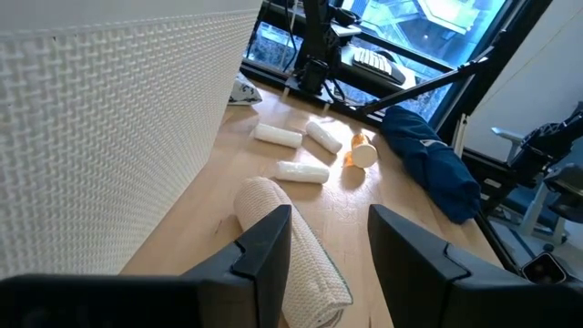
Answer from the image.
The white cap sits 53.4 centimeters from the camera.
